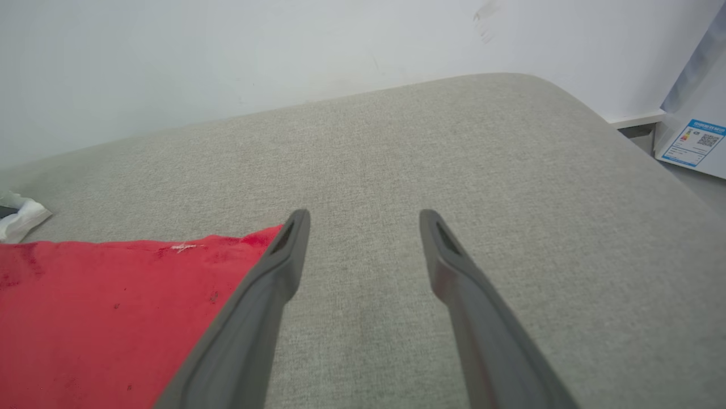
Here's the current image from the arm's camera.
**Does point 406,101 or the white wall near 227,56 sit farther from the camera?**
the white wall near 227,56

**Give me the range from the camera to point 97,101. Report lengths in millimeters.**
509 millimetres

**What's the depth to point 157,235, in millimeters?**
217 millimetres

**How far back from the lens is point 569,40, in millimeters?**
516 millimetres

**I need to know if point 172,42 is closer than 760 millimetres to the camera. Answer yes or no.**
yes

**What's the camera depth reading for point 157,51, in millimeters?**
464 millimetres

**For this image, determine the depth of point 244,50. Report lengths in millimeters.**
480 millimetres

